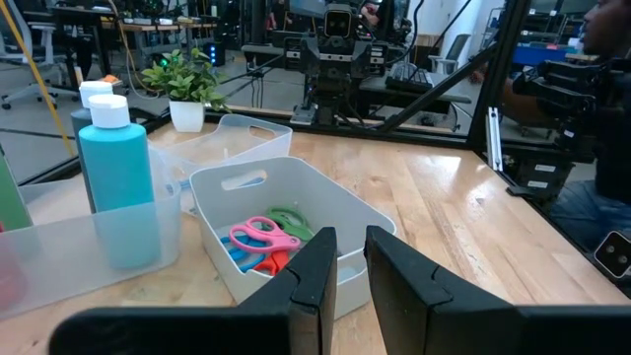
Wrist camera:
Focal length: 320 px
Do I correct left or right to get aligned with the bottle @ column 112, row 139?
left
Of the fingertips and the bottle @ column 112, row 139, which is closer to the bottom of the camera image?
the fingertips
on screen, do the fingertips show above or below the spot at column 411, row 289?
above
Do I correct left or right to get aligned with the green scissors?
left
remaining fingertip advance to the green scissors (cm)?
27.0 cm
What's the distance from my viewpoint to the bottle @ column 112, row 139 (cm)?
25.6 cm
